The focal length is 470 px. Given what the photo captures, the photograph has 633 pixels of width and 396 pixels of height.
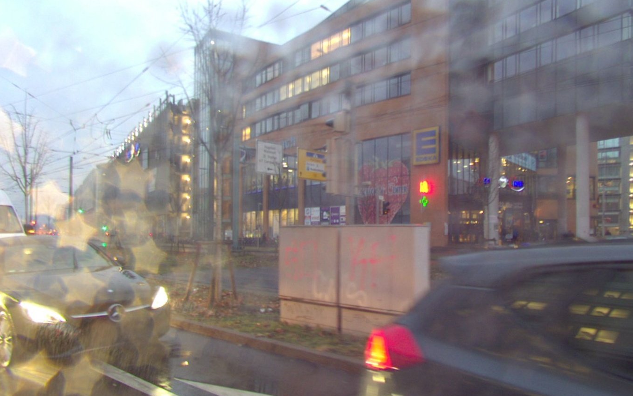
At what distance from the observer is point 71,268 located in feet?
22.7

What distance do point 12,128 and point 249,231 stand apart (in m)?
45.9

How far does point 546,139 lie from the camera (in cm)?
4193

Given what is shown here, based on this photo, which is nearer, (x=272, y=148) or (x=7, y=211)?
(x=7, y=211)

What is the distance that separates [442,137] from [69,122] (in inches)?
1095

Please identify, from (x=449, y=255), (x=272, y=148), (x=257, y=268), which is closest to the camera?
(x=449, y=255)

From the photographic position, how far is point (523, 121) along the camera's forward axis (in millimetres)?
36358

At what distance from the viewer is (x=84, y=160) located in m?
29.4

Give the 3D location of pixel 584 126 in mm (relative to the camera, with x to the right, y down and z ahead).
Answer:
(18682, -4838, 32912)

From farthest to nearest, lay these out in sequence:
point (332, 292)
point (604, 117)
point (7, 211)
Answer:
point (604, 117) → point (7, 211) → point (332, 292)

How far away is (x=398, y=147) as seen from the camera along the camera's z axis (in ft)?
141

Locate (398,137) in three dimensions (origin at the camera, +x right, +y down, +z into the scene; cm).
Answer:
(745, -530, 4278)

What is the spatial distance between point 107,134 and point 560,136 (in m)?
35.9

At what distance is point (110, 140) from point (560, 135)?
115ft

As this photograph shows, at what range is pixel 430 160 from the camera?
131 feet

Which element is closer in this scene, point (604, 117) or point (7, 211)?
point (7, 211)

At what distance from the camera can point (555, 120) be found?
35.1 metres

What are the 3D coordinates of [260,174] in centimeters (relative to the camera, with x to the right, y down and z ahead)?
(-360, -147, 3046)

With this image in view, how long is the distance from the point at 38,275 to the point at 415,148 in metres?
36.4

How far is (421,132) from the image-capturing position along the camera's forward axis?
133 feet

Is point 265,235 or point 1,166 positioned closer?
point 1,166

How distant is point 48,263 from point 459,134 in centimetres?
3945

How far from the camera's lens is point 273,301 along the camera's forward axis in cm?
1055
